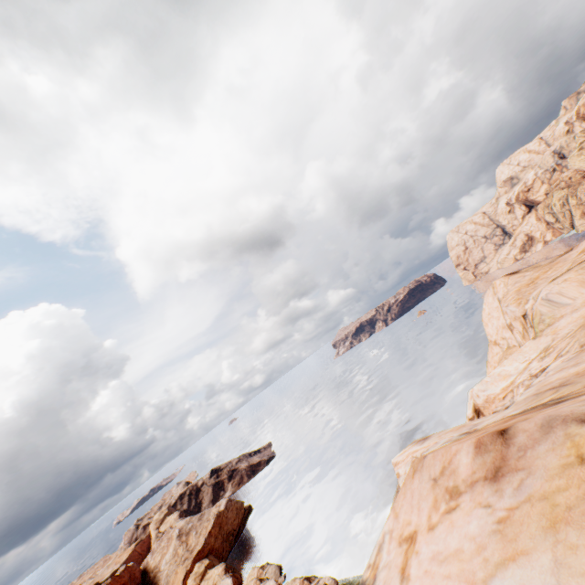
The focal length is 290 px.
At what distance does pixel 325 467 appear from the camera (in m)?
67.6

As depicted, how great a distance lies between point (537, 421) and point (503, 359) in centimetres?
3082

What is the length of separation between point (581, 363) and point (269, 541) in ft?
214

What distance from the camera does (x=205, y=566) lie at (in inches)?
2064

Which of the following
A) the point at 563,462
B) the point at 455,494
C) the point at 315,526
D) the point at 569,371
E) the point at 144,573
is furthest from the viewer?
the point at 144,573

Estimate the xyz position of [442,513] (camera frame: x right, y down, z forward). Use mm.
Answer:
(2088, 3066, 4062)

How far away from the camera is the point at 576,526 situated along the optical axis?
2279 mm

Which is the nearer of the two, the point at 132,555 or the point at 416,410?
the point at 416,410

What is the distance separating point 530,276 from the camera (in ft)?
78.7

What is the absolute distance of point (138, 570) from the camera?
6669cm

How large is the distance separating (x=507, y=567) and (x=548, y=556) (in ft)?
1.43

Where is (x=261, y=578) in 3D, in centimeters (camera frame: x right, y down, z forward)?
(-437, 4080, 4178)

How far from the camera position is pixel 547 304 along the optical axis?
16.5 m

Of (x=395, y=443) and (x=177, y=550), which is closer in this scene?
(x=395, y=443)

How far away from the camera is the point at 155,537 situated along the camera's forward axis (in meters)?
79.7

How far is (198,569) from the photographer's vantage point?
52.4 metres

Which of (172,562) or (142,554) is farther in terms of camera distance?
(142,554)

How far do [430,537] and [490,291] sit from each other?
34.6 metres

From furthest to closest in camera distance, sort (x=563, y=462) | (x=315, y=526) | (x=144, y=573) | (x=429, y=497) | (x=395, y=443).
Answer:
(x=144, y=573) → (x=395, y=443) → (x=315, y=526) → (x=429, y=497) → (x=563, y=462)

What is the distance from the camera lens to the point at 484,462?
13.0 feet

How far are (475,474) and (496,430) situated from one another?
2.46 ft

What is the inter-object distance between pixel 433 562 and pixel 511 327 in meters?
30.9

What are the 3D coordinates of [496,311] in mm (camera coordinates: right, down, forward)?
(21313, 1955, 30516)
